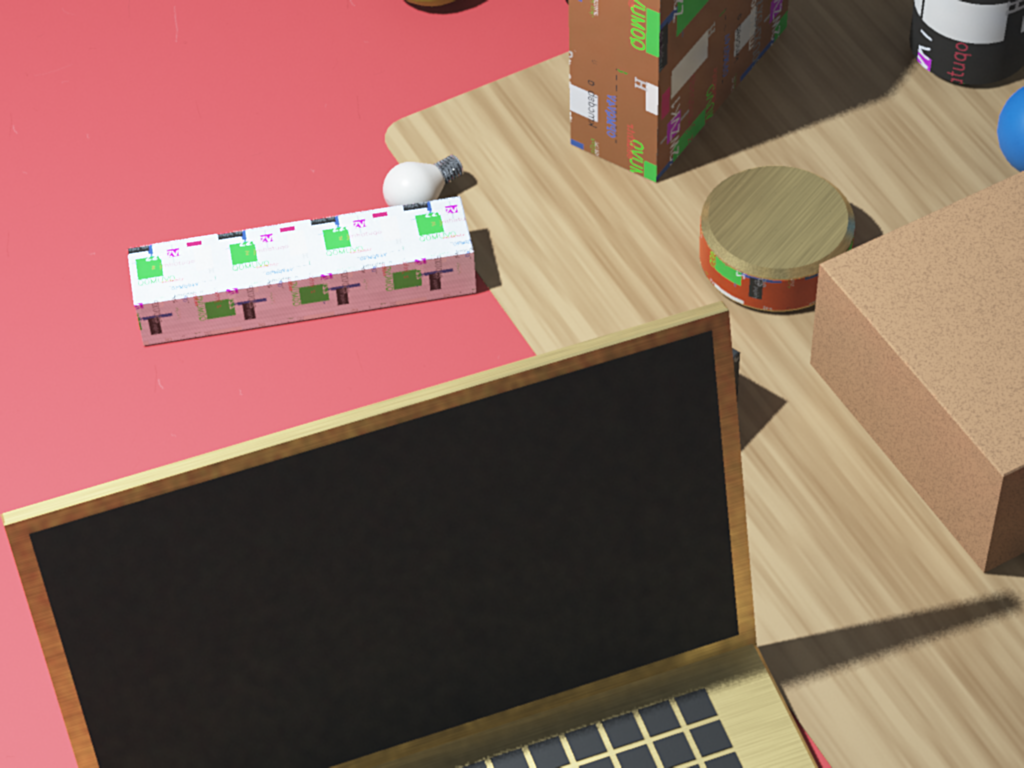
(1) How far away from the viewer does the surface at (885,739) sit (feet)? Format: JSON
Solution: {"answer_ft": 4.1}
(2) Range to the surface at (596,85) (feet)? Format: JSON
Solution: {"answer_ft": 4.8}
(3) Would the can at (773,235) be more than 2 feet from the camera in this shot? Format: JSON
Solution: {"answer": true}
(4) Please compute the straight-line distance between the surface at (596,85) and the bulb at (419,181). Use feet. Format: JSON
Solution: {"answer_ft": 0.4}
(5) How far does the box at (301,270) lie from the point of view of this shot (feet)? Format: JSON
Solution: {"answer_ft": 4.6}
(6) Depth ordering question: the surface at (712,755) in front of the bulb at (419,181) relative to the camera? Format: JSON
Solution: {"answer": true}
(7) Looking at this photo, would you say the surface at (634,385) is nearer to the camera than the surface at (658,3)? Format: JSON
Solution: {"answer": true}
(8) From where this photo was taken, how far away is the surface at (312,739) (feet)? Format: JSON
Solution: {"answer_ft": 4.0}
